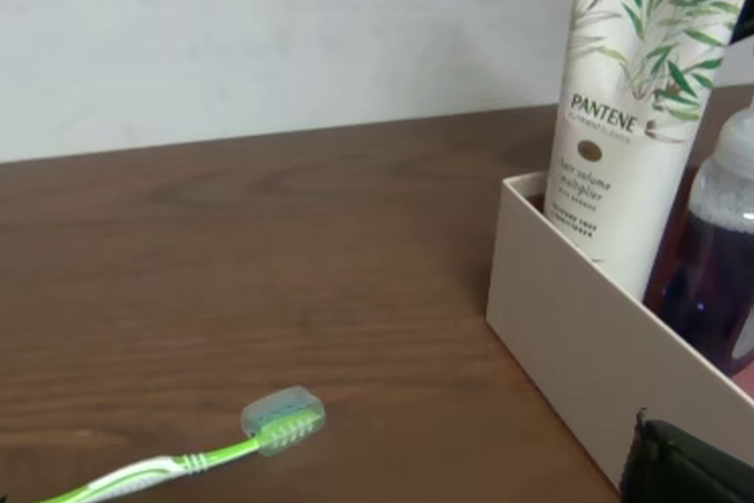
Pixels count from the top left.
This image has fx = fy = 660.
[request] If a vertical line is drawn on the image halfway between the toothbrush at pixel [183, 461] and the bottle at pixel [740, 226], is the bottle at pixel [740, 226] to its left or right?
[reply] right
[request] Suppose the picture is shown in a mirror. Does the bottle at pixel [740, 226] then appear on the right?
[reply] no
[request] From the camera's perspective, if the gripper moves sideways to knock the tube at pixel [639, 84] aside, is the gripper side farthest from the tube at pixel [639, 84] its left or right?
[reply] left
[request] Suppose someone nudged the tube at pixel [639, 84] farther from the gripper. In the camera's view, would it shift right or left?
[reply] right
